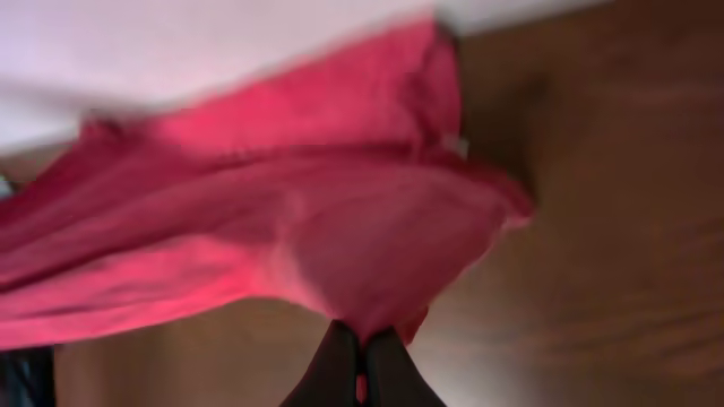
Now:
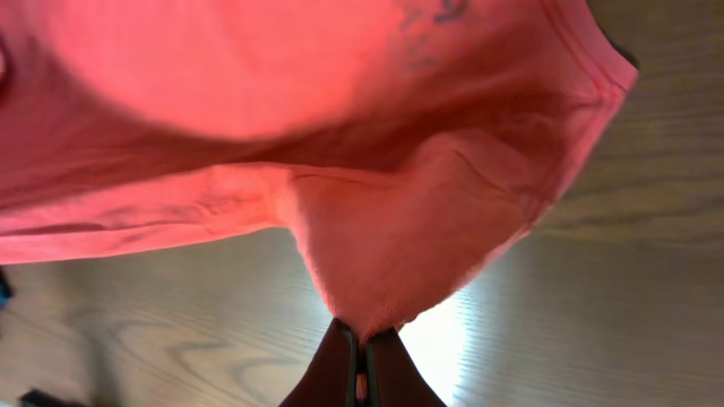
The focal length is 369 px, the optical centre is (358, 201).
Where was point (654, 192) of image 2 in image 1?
[599, 320]
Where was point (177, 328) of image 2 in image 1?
out of view
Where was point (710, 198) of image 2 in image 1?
[642, 323]
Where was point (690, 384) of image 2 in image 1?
out of view
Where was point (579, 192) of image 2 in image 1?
[543, 322]
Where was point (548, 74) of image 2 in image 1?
[500, 235]
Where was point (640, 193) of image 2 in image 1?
[589, 322]
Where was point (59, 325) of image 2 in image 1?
out of view
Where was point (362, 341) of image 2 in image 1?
on the gripper
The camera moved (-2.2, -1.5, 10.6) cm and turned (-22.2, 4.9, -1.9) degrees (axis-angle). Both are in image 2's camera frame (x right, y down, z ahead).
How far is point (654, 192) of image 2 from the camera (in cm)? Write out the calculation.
In image 1: (599, 320)
Lens distortion: small
With the camera's turn undone = (599, 320) rotated by (22.2, -4.9, 1.9) degrees = (545, 178)
Disparity in x = 545 - 654 = -109 px
Pixels from centre = 545 - 358 = 187 px
Depth = (focal length × move right - pixels from centre × move ahead) / disparity = (369 × (-2.2) - 187 × 10.6) / (-109) = (-811.8 - 1982.2) / (-109) = -2794 / (-109) = 25.6 cm
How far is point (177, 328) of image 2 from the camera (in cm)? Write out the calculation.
In image 1: out of view, so can't triangulate
Depth by eye ≈ 45.9 cm
